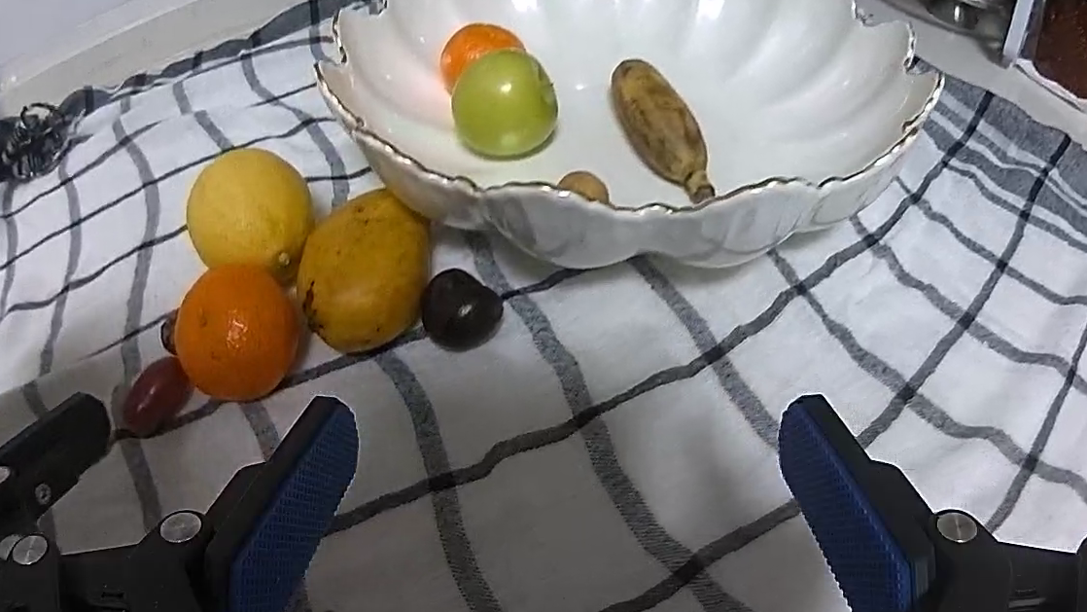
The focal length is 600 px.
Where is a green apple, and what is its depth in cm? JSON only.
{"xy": [506, 104], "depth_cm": 25.3}
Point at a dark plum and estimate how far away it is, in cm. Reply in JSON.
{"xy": [462, 308], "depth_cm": 19.7}
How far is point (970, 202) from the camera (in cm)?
26.7
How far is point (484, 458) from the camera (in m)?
0.18
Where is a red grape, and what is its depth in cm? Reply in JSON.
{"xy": [156, 394], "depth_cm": 17.4}
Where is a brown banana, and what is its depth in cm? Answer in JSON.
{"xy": [661, 126], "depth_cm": 25.8}
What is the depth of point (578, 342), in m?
0.21
